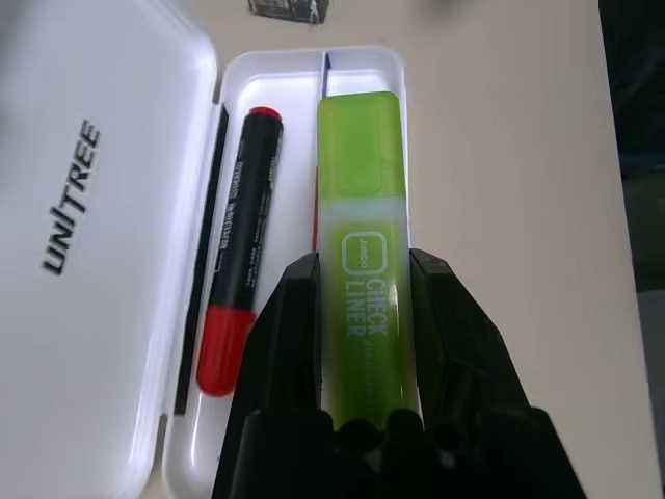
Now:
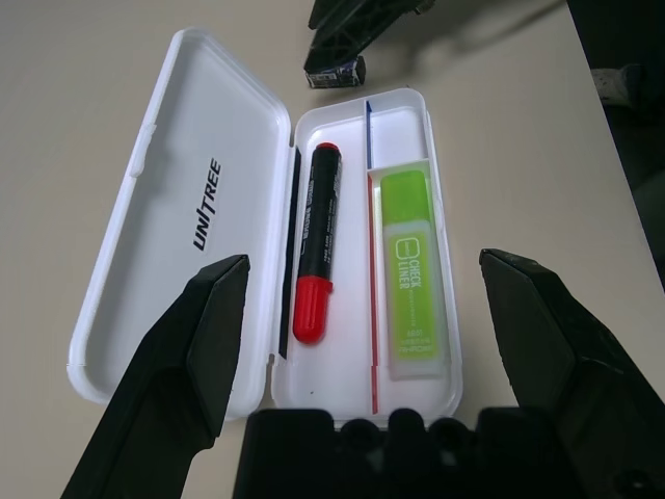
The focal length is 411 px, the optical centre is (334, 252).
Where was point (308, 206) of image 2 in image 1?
[231, 200]
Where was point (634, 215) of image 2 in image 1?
[631, 275]
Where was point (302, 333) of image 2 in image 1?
[209, 389]
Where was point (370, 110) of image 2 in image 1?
[329, 66]
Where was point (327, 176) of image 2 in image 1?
[261, 159]
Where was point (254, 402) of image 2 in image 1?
[132, 489]
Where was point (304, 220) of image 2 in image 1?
[225, 222]
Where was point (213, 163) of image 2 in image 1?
[86, 129]
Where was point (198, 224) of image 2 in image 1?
[54, 232]
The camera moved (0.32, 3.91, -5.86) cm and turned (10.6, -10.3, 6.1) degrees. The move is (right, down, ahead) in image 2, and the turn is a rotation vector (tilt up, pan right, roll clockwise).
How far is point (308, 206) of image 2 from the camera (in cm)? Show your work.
In image 1: (231, 200)
Lens distortion: small
Corrected for the turn = (231, 200) rotated by (-10.6, 10.3, -6.1) degrees = (306, 284)
Shift in y = 284 − 206 = 78 px
Pixels from centre = 284 − 252 = 32 px
Depth = (focal length × move down − pixels from centre × move ahead) / shift = (411 × 3.91 − 32 × (-5.86)) / 78 = (1607.01 − (-187.52)) / 78 = 1794.53 / 78 = 23.0 cm
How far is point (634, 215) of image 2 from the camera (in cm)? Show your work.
In image 1: (631, 275)
Lens distortion: small
Corrected for the turn = (631, 275) rotated by (-10.6, 10.3, -6.1) degrees = (777, 321)
Shift in x = 777 − 634 = 143 px
Pixels from centre = 777 − 334 = 443 px
Depth = (focal length × move right − pixels from centre × move ahead) / shift = (411 × 0.32 − 443 × (-5.86)) / 143 = (131.52 − (-2595.98)) / 143 = 2727.5 / 143 = 19.1 cm
